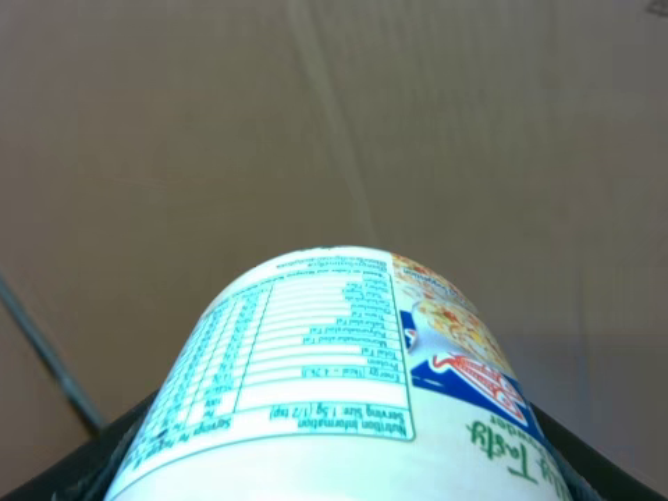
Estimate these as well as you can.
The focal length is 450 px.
pixel 234,183 camera range = 37.2 cm.
pixel 77,103 camera distance = 40.6 cm.
camera-to-pixel 3,237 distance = 59.4 cm.
depth difference (pixel 425,103 farther than pixel 572,447) = 20.8 cm.
pixel 24,170/pixel 464,379 farther from lens = Pixel 24,170.
